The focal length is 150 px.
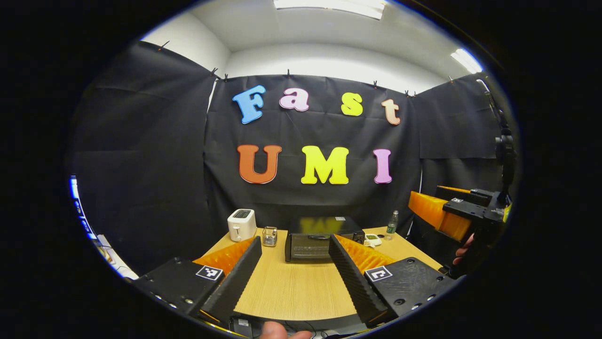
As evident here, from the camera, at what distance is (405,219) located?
959mm

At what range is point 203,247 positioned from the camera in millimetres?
727

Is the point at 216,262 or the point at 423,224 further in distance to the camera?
the point at 423,224

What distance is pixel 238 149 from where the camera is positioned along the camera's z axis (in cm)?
92.3

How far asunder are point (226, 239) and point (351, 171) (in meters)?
0.896

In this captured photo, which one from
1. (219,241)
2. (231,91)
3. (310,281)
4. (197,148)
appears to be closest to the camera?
(310,281)

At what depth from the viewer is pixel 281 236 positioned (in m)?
0.768

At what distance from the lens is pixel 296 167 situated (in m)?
0.958

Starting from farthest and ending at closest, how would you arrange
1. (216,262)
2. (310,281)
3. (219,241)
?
(219,241)
(310,281)
(216,262)

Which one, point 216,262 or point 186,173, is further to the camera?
point 186,173

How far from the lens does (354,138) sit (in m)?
0.982

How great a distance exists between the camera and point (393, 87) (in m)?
0.976

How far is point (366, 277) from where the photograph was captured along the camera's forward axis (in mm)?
64

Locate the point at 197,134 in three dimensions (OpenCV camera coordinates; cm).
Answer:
(-63.6, -26.9, 73.7)

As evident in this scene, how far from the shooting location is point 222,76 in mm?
898

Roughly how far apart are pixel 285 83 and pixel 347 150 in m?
0.735

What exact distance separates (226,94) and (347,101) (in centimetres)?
91.4

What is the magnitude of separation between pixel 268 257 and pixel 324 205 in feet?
1.731

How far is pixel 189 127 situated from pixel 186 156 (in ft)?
0.633

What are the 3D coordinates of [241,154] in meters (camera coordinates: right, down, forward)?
(-0.391, -0.140, 0.923)

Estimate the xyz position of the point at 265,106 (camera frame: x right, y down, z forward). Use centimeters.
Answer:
(-24.2, -52.8, 93.4)

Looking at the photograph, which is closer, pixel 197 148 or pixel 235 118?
pixel 197 148

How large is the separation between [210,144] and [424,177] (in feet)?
5.130
